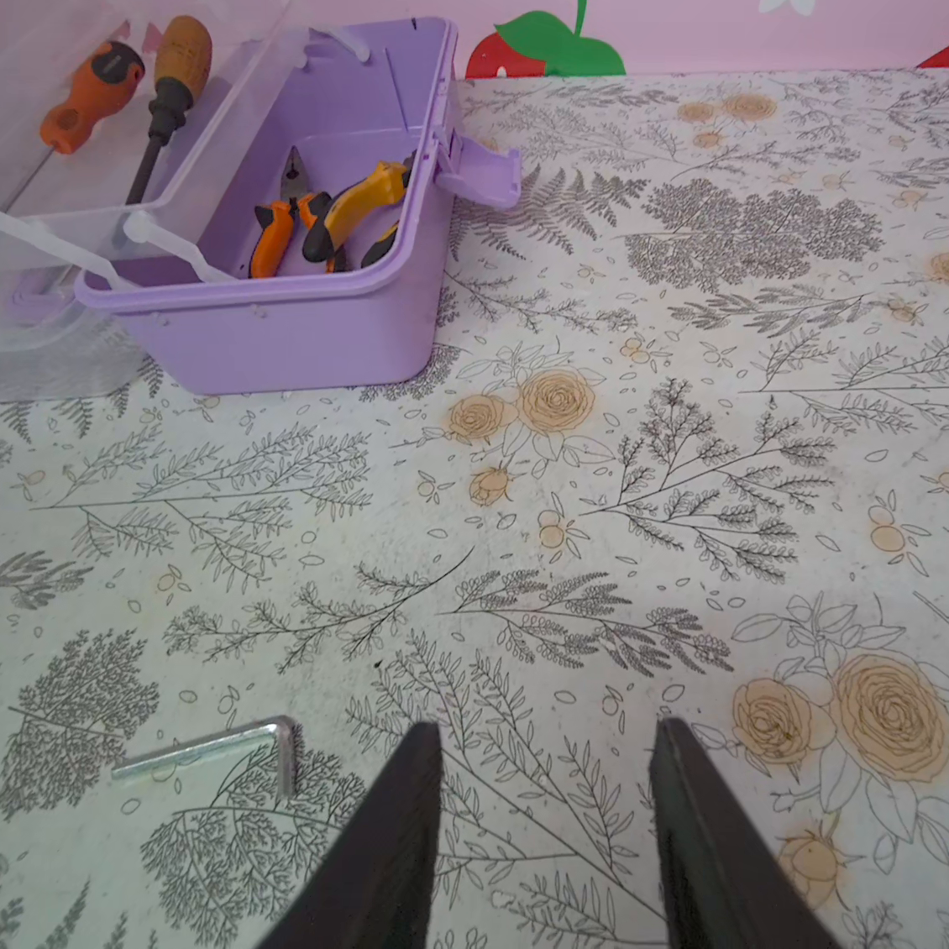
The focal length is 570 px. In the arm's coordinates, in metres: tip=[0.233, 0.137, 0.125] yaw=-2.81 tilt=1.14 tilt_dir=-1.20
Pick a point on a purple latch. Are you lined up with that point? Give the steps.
Purple latch: pixel (483, 174)
Going straight down, the gripper lands at: (573, 831)
Offset right in the image ≈ -0.042 m
Offset up in the image ≈ 0.306 m
Image right, in the arm's axes = (cos(yaw), sin(yaw)) = (cos(-2.81), sin(-2.81)) = (-0.946, -0.326)
Image up, in the arm's axes = (-sin(yaw), cos(yaw)) = (0.326, -0.946)
Move = offset right × image right + offset up × image up = -0.042 × (-0.946, -0.326) + 0.306 × (0.326, -0.946) = (0.139, -0.276) m
Goal = tip + move = (0.233, 0.137) + (0.139, -0.276) = (0.372, -0.139) m
Distance to move = √(0.139² + (-0.276)²) = 0.309 m
Lined up (within 0.02 m)? 0.309 ≥ 0.02, so no
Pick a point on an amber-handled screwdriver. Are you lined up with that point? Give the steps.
Amber-handled screwdriver: pixel (180, 52)
Going straight down, the gripper lands at: (573, 831)
Offset right in the image ≈ -0.212 m
Offset up in the image ≈ 0.348 m
Image right, in the arm's axes = (cos(yaw), sin(yaw)) = (cos(-2.81), sin(-2.81)) = (-0.946, -0.326)
Image up, in the arm's axes = (-sin(yaw), cos(yaw)) = (0.326, -0.946)
Move = offset right × image right + offset up × image up = -0.212 × (-0.946, -0.326) + 0.348 × (0.326, -0.946) = (0.314, -0.260) m
Goal = tip + move = (0.233, 0.137) + (0.314, -0.260) = (0.547, -0.123) m
Distance to move = √(0.314² + (-0.260)²) = 0.408 m
Lined up (within 0.02 m)? 0.408 ≥ 0.02, so no
